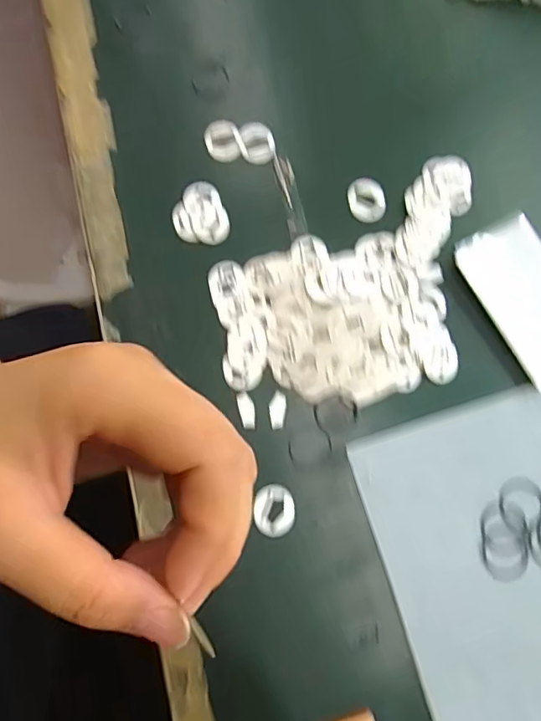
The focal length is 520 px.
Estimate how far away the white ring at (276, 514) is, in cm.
23.5
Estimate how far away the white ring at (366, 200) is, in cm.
26.6
